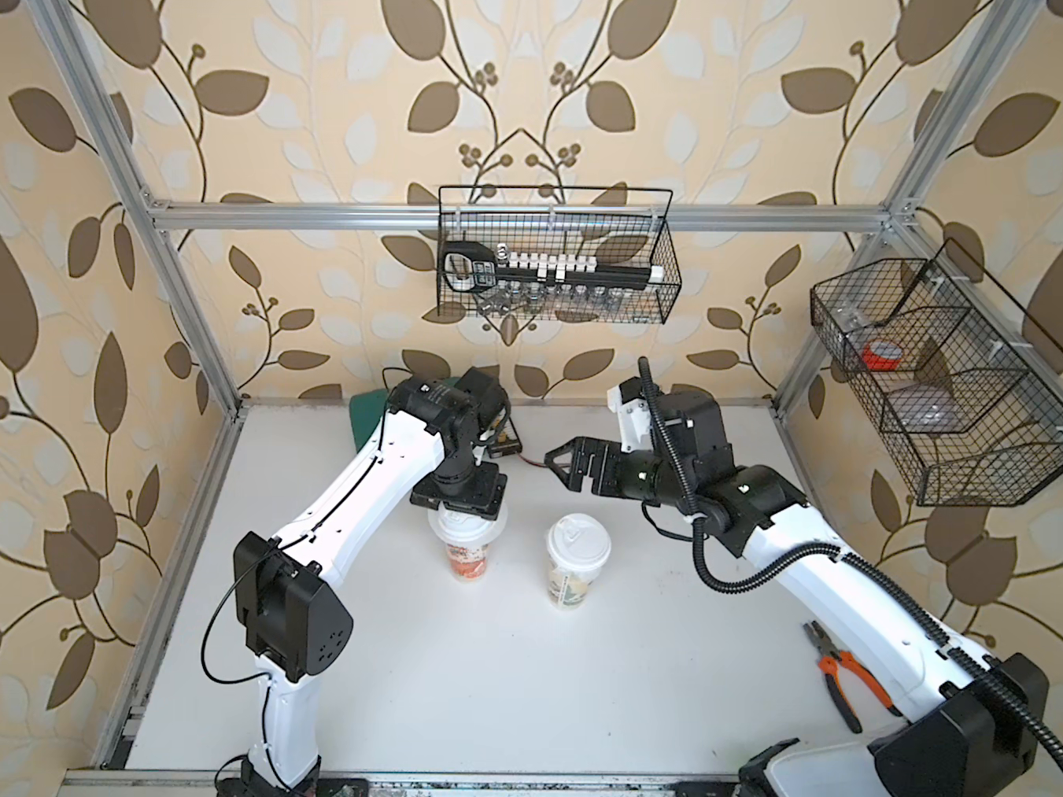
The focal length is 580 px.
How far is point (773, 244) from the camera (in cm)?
99.9
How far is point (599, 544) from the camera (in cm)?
81.5
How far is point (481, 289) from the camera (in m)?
0.915
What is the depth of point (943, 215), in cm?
86.4
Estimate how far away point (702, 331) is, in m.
1.133
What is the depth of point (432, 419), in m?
0.573
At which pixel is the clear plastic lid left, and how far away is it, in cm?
(466, 656), 88.4 cm
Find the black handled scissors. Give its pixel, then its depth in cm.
(477, 252), 81.5 cm
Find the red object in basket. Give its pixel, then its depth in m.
(878, 355), 0.827 m
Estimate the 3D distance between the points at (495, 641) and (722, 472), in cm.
47.1
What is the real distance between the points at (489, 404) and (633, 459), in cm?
18.0
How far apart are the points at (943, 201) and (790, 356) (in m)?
0.352
